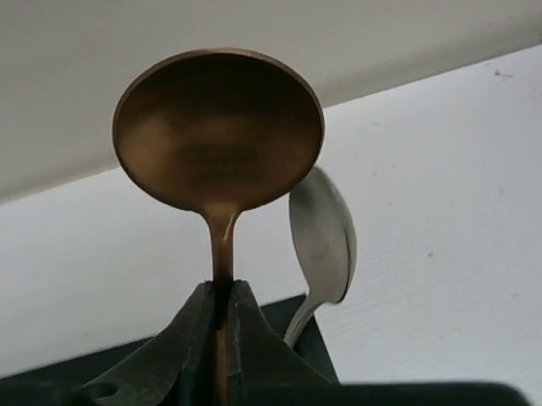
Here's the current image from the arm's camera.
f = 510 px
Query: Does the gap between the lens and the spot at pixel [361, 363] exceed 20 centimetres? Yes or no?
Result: Yes.
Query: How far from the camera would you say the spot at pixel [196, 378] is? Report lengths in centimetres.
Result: 7.8
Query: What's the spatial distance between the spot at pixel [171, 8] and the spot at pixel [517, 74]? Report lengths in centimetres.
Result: 31.8
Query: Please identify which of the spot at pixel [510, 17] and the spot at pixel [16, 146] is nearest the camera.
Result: spot at pixel [16, 146]
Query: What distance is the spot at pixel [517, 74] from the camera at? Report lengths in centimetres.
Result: 47.6
